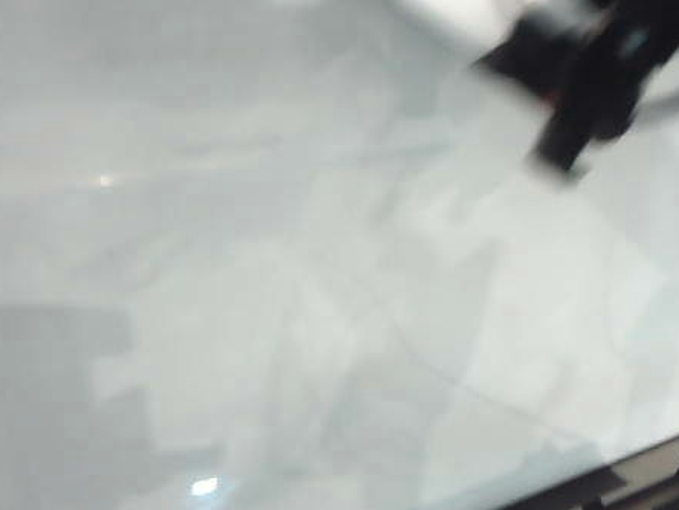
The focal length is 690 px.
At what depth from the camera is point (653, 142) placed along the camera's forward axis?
54.0cm

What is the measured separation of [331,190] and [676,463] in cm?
95.4

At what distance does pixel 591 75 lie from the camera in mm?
259

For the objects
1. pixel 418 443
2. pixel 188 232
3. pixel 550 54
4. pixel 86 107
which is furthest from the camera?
pixel 418 443

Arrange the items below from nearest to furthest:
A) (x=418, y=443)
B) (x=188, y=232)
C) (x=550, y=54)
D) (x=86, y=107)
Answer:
(x=550, y=54)
(x=86, y=107)
(x=188, y=232)
(x=418, y=443)

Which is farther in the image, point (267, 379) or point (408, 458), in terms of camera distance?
point (408, 458)

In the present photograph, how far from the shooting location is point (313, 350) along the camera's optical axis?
491 mm

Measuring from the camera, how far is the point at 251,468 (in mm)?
533

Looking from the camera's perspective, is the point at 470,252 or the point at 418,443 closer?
the point at 470,252

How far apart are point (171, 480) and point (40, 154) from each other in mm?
267

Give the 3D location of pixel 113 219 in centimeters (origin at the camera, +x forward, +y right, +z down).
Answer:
(36.6, -11.7, -1.8)

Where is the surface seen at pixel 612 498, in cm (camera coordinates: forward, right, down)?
(106.0, 42.8, 38.2)

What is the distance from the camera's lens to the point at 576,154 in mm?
259

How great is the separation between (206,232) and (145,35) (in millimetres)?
114

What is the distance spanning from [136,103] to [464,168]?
8.56 inches

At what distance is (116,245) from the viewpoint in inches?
14.76

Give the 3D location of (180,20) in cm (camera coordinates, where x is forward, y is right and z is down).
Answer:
(32.6, -7.2, -10.7)

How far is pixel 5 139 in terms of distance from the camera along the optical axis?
321 mm

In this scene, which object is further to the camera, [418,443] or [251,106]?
[418,443]

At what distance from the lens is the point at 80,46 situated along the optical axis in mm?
313

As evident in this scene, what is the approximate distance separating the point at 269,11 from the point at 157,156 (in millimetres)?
91

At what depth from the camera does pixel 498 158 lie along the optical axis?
1.535 feet

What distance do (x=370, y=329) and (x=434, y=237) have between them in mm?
83
